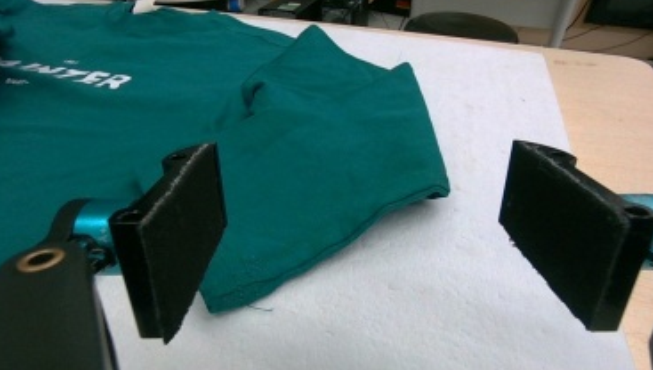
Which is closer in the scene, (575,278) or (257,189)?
(575,278)

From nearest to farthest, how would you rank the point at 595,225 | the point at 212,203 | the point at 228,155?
the point at 595,225 → the point at 212,203 → the point at 228,155

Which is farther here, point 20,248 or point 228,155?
point 228,155

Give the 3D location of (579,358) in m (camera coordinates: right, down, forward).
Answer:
(0.086, 0.059, 0.129)

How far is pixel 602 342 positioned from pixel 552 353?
0.02 metres

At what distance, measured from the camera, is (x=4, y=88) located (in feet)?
0.93

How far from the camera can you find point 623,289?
2.88 inches

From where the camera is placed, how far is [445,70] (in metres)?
0.32

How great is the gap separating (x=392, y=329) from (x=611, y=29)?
212.8 centimetres

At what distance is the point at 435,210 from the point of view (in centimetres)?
18.8

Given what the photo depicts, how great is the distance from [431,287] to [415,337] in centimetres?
2.4

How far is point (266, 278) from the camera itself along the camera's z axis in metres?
0.15

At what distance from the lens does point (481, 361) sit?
12.9 cm

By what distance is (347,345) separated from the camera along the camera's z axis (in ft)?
0.44

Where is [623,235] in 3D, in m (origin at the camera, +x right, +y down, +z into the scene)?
(0.054, 0.009, 0.068)

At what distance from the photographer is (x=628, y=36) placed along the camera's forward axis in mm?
1694

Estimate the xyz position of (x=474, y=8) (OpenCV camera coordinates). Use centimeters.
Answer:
(57.6, -69.1, 149.4)

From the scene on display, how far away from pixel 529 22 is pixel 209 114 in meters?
1.60

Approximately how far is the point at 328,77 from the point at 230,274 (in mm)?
192

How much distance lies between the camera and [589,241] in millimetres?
76

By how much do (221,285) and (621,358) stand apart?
143 millimetres

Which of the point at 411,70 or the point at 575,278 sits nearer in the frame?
the point at 575,278

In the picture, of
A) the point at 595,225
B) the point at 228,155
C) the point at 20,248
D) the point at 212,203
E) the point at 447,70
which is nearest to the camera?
the point at 595,225
